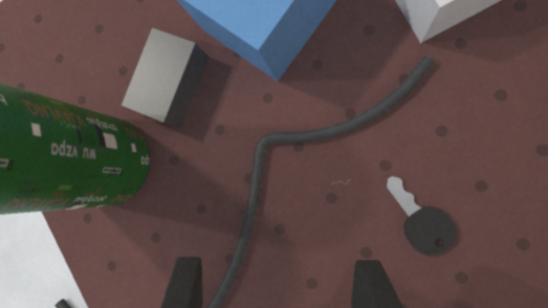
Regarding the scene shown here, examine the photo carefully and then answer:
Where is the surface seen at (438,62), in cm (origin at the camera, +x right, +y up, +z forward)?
(8.6, 4.8, 22.1)

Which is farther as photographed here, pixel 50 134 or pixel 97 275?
pixel 97 275

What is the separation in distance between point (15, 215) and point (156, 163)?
0.103m

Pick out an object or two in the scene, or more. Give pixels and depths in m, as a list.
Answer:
- block [166, 78]: 0.220 m
- key [423, 222]: 0.213 m
- cube [258, 7]: 0.182 m
- can [15, 150]: 0.138 m

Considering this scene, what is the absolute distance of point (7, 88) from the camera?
0.149 meters

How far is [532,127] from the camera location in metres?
0.212

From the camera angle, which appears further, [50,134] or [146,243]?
[146,243]

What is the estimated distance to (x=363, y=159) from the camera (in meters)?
0.224

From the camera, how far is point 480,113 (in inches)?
8.50

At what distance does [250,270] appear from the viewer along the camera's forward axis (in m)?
0.229

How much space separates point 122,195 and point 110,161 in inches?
1.30

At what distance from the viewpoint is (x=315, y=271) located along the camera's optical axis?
22.3 cm

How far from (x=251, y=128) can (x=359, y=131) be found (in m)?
0.059

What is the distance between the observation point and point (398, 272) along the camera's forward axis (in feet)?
0.709

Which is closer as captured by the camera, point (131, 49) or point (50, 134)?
point (50, 134)

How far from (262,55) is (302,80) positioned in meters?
0.049

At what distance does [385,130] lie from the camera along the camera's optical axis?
223 millimetres

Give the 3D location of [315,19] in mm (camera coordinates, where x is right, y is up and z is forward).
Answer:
(22, 72, 223)
